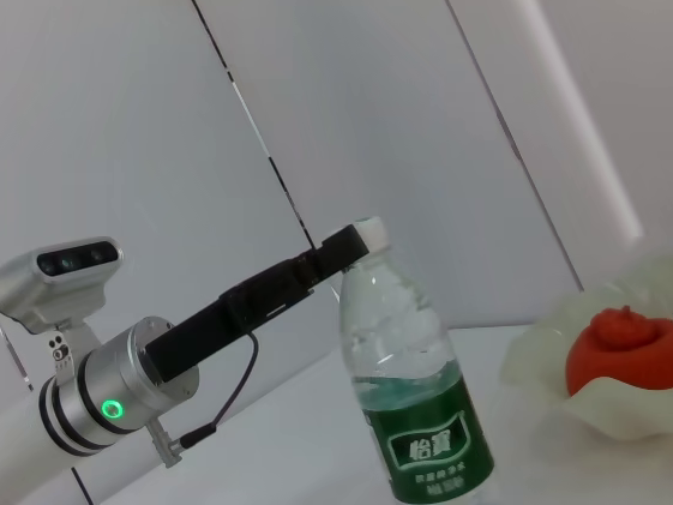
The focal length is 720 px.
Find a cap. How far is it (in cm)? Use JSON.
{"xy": [371, 228], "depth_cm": 38.6}
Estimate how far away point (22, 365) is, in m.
0.869
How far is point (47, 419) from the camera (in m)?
0.425
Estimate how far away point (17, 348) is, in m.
0.871
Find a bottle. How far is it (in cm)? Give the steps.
Location: (401, 360)
Edges: (354, 388), (454, 353)
Span in the image = √((454 - 354)² + (388 - 353)²) = 106 px
Actual span ≈ 5.5 cm
Depth = focal length × actual span / span in the image = 720 × 5.5 / 106 = 37.4 cm
